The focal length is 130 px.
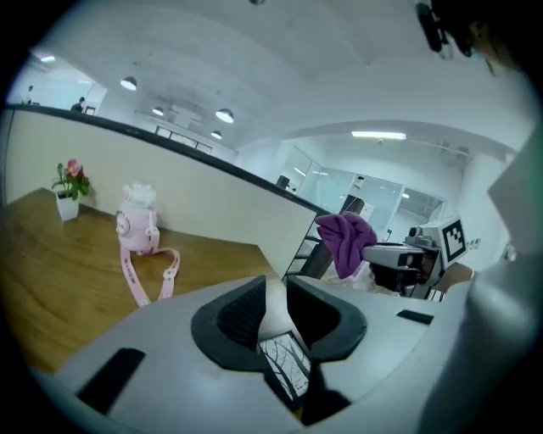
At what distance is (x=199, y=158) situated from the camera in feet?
1.17

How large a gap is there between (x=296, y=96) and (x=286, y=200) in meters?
3.40

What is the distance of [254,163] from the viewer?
3935mm

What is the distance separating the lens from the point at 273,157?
3208 millimetres

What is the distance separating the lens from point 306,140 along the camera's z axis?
3.49 metres

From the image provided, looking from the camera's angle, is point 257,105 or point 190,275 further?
point 257,105

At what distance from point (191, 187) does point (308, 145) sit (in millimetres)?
4021

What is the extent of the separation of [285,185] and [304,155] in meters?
2.15

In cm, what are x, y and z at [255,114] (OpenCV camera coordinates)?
(-62.2, -349.3, 374.4)

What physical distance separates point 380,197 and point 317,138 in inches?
100.94

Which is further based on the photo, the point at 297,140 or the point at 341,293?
the point at 297,140

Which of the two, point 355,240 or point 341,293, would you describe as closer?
point 341,293

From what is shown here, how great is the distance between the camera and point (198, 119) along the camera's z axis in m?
4.04

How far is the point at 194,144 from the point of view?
14.541 feet

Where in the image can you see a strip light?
(378, 135)

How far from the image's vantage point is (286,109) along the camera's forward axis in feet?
8.79

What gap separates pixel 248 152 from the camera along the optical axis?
4.57 m

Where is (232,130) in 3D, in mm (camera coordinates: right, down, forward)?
(-1769, -3581, 4705)
